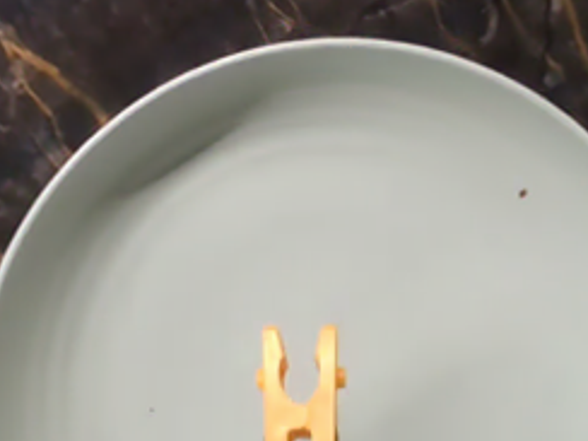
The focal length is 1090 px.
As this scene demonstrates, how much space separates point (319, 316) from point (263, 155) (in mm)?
50

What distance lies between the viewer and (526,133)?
1.000 feet

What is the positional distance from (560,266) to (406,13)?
0.088 m

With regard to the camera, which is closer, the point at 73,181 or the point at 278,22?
the point at 73,181

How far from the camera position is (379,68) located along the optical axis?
0.301 m

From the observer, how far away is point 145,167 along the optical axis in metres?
0.308

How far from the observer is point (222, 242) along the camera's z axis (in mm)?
317

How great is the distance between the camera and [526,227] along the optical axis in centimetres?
31.7

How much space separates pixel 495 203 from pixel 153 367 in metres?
0.110

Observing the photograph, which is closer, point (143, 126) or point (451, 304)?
point (143, 126)

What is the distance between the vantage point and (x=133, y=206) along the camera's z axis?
0.312 metres

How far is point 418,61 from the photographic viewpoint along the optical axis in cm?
29.6

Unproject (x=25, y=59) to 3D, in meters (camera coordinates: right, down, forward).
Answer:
(-0.080, -0.048, 0.323)

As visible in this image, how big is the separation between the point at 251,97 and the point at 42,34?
0.068 metres

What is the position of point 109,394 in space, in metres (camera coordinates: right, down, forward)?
(-0.052, 0.049, 0.313)

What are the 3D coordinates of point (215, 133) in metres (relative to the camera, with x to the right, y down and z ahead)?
(-0.022, -0.025, 0.311)

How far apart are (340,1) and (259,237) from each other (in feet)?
0.249

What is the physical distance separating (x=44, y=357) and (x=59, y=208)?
0.043 metres

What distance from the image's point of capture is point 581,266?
1.030 feet

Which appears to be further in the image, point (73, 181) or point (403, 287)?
point (403, 287)

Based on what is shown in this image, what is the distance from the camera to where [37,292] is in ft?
0.986
